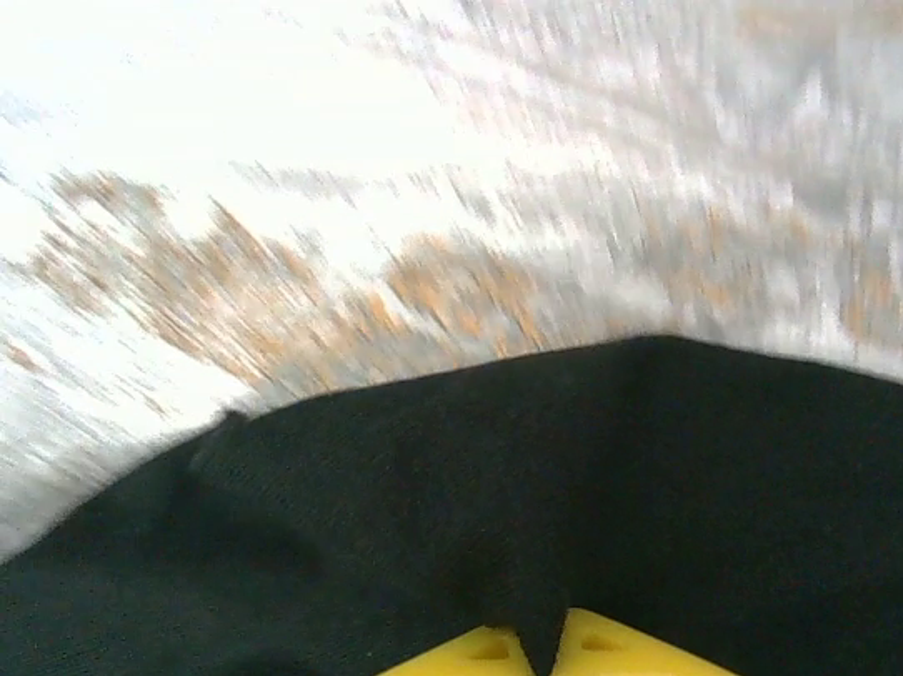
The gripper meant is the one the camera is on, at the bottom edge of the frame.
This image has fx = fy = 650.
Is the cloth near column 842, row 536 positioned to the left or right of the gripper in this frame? right
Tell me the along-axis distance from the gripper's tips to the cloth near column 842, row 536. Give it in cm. 1.5 cm
